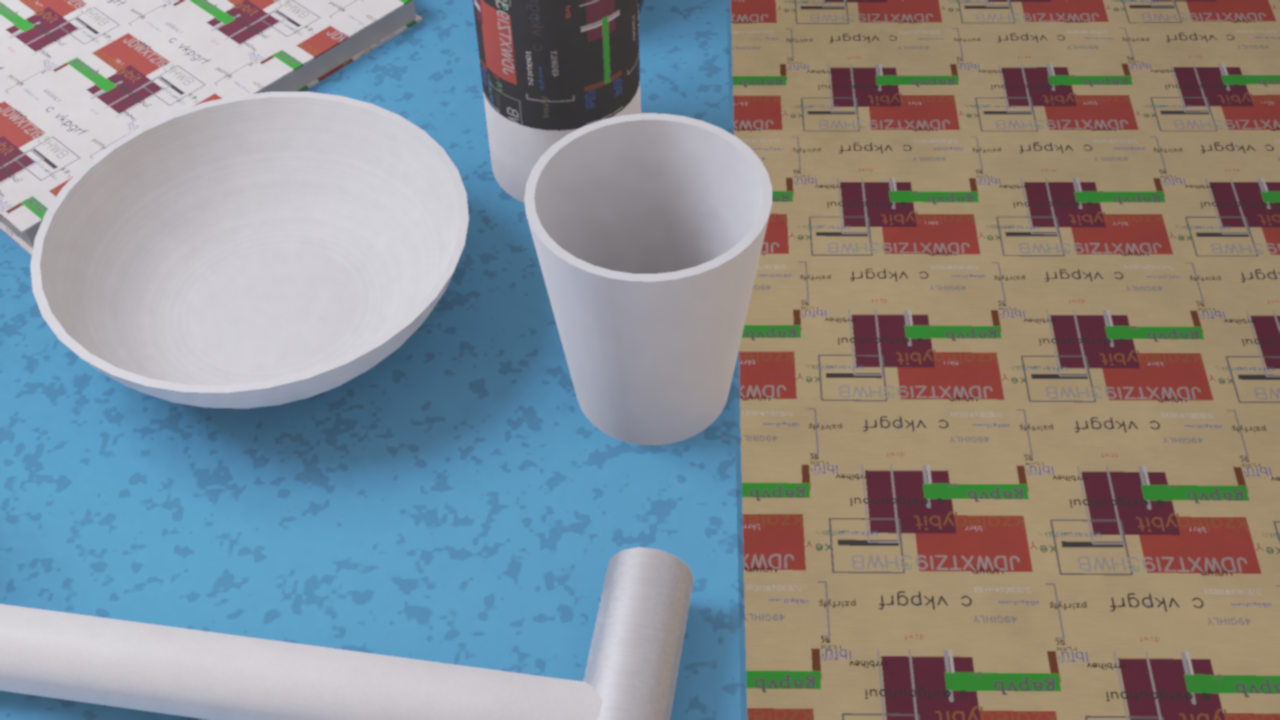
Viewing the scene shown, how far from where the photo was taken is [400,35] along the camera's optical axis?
2.321 ft

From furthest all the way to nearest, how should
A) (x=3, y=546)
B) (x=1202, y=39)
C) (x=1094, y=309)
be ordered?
(x=1202, y=39)
(x=1094, y=309)
(x=3, y=546)

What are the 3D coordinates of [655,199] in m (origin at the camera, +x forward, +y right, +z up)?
(0.546, 0.005, 0.054)

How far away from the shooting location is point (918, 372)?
4.562ft

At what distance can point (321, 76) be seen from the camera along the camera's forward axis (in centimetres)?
68.8

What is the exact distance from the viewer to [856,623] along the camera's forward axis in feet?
4.019

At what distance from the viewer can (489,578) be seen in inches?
20.38

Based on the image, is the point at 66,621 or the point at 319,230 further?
the point at 319,230

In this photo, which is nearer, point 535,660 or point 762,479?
point 535,660

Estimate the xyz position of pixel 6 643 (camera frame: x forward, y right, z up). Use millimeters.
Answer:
(477, -185, -83)

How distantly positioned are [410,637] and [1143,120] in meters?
1.278

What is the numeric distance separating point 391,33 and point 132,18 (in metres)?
0.110

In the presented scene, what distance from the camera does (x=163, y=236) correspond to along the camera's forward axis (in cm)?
60.7

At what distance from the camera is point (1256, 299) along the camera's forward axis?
4.722ft

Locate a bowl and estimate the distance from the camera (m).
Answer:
(251, 248), 0.614 m

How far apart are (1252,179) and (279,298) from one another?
1.194 m

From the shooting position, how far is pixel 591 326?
0.505 metres

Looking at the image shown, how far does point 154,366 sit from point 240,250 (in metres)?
0.067
